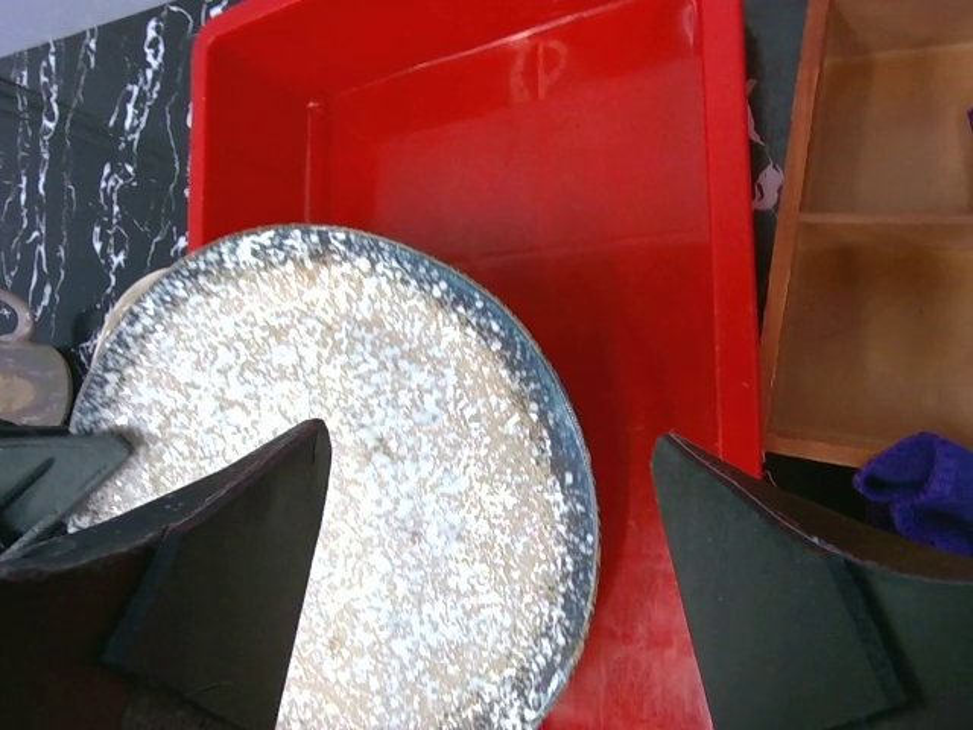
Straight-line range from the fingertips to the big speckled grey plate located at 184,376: twenty-one centimetres.
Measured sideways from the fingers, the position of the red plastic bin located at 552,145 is three centimetres right.
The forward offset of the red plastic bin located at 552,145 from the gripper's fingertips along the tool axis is twenty-one centimetres.
